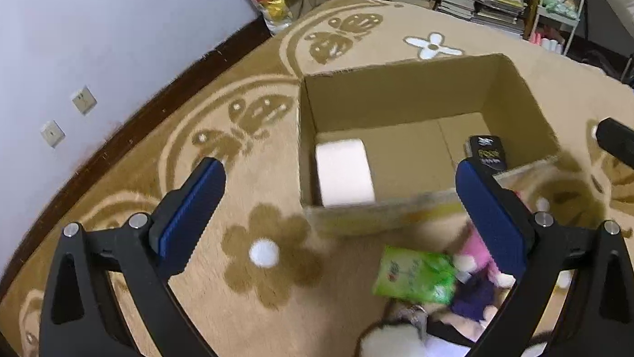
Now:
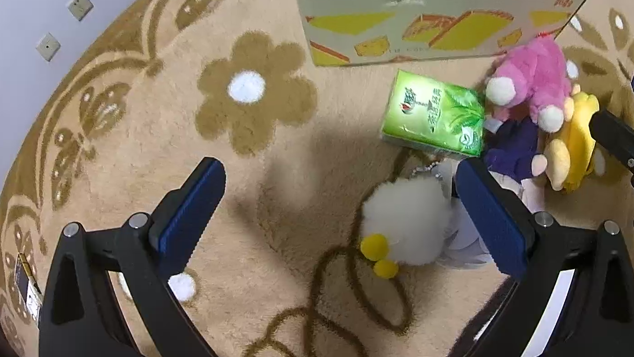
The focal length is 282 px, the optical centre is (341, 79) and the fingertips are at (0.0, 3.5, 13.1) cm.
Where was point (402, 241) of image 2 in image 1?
out of view
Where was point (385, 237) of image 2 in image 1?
out of view
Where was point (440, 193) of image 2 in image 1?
[416, 336]
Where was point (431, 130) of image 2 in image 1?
[411, 290]
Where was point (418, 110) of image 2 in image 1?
[401, 278]
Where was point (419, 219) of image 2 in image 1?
[400, 352]
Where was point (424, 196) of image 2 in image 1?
[405, 339]
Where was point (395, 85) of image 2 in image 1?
[383, 259]
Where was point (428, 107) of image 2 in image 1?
[409, 275]
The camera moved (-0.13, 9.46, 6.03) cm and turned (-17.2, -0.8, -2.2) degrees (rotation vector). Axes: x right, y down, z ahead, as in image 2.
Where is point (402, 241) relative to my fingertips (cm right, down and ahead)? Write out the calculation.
Match in image 1: out of view, so can't triangulate
Estimated depth ≈ 13.6 cm
Right of the camera ≈ 3.4 cm
Down from the camera ≈ 9.0 cm
Offset = (right, down, depth) - fingertips = (3.4, 9.0, 13.6) - (0.0, 3.5, 13.1) = (3.4, 5.5, 0.5) cm
If I closed now, would that point be between the fingertips? no
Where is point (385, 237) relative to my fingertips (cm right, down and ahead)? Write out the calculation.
Match in image 1: out of view, so can't triangulate
Estimated depth ≈ 13.7 cm
Right of the camera ≈ 2.5 cm
Down from the camera ≈ 8.8 cm
Offset = (right, down, depth) - fingertips = (2.5, 8.8, 13.7) - (0.0, 3.5, 13.1) = (2.5, 5.3, 0.6) cm
If I closed now, would that point be between the fingertips? no
